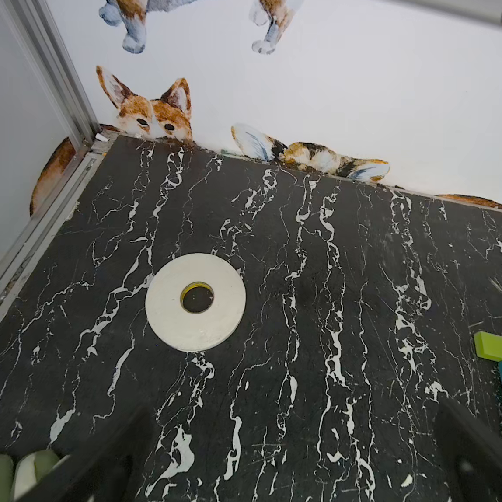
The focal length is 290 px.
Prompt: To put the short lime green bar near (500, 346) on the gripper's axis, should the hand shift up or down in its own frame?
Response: It's down in the gripper's frame.

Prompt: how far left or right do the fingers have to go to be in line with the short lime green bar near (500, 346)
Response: 27.4 centimeters right or so.

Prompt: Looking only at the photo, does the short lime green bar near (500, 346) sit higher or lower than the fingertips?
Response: The short lime green bar near (500, 346) is higher in the photo.

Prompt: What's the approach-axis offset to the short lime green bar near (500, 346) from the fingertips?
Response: About 23.1 centimeters, forward only.

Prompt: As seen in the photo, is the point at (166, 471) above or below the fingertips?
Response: The point at (166, 471) appears below the fingertips in the photo.

